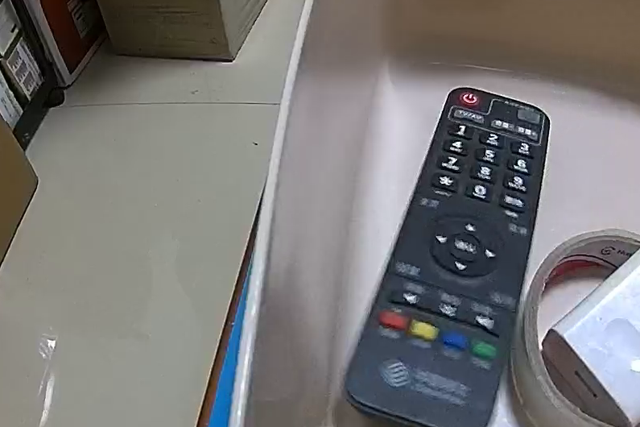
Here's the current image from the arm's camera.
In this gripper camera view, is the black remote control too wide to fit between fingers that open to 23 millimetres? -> Yes.
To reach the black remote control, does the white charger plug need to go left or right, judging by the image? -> Left.
